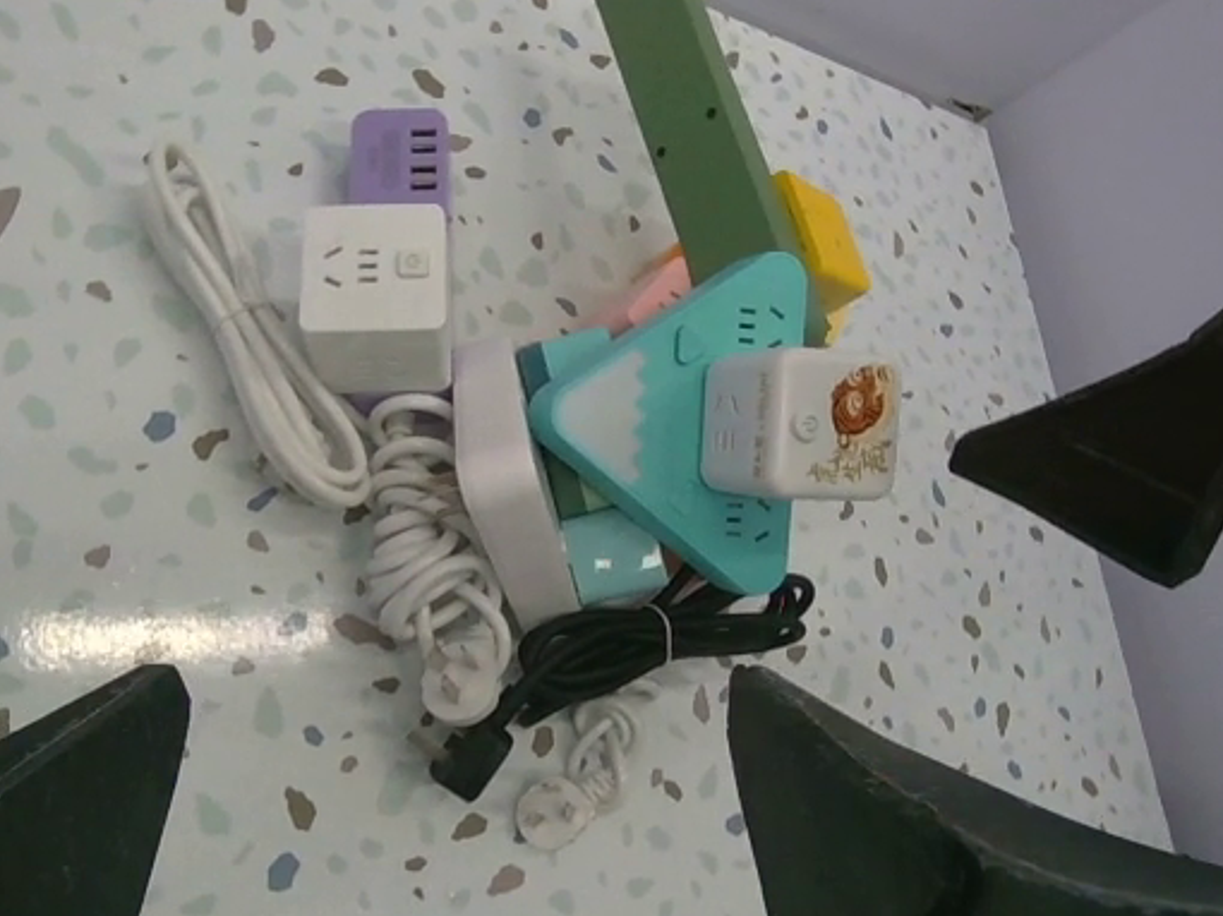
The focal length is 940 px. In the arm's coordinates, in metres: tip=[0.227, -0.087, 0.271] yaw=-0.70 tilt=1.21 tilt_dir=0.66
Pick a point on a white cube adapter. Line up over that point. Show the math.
White cube adapter: pixel (375, 305)
Where the gripper would land: (148, 767)
Gap right in the image ≈ 0.051 m
Gap up in the image ≈ 0.176 m
Image right, in the arm's axes = (cos(yaw), sin(yaw)) = (cos(-0.70), sin(-0.70)) = (0.765, -0.644)
Image up, in the arm's axes = (-sin(yaw), cos(yaw)) = (0.644, 0.765)
Move = gap right * image right + gap up * image up = 0.051 * (0.765, -0.644) + 0.176 * (0.644, 0.765) = (0.152, 0.102) m
Goal = tip + move = (0.227, -0.087) + (0.152, 0.102) = (0.379, 0.015) m
Length of the move = sqrt(0.152^2 + 0.102^2) = 0.183 m
Lined up to begin with (within 0.02 m)? 0.183 >= 0.02, so no
